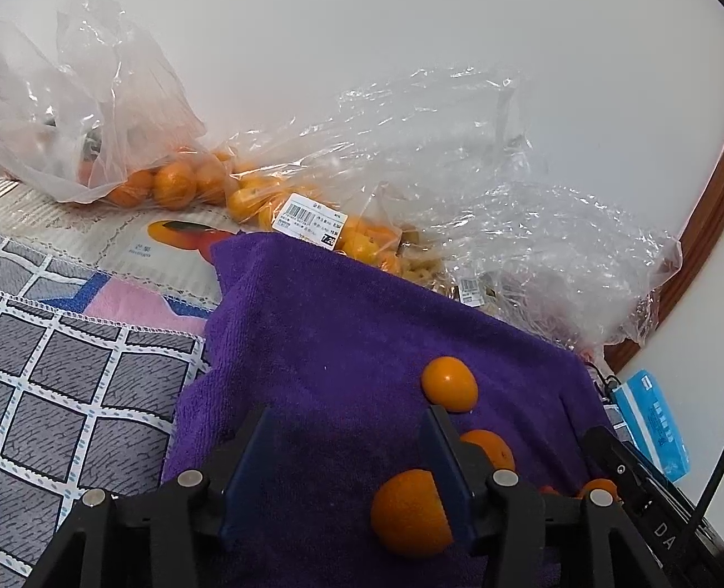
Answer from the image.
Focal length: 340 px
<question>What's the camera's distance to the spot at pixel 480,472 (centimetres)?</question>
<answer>7.5 cm.</answer>
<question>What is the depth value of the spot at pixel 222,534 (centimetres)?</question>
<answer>5.6 cm.</answer>
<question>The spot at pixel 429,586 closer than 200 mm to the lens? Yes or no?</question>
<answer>Yes.</answer>
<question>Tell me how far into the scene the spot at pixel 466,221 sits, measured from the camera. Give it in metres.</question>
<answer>0.311 m.</answer>
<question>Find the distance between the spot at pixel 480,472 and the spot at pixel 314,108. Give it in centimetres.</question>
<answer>29.1 cm.</answer>
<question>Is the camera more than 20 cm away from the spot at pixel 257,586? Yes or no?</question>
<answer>No.</answer>
